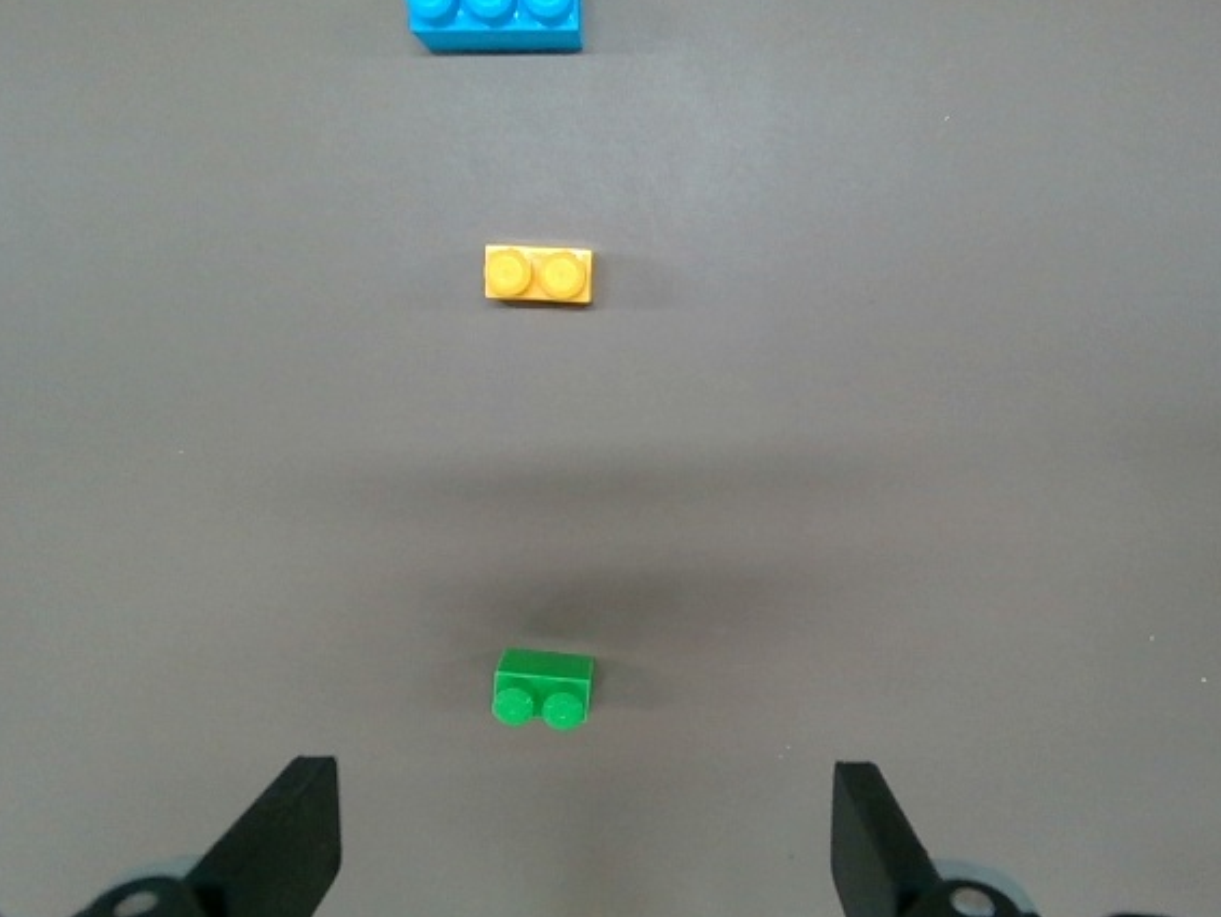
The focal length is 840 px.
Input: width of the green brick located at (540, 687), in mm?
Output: 45 millimetres
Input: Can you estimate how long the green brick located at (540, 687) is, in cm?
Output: 6.4 centimetres
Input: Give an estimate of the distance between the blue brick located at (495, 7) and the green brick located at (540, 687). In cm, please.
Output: 40.4 centimetres
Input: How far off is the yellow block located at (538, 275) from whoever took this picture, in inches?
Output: 19.3 inches
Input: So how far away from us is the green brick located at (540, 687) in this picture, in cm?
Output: 54.4 centimetres
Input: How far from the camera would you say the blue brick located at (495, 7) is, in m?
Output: 0.450 metres
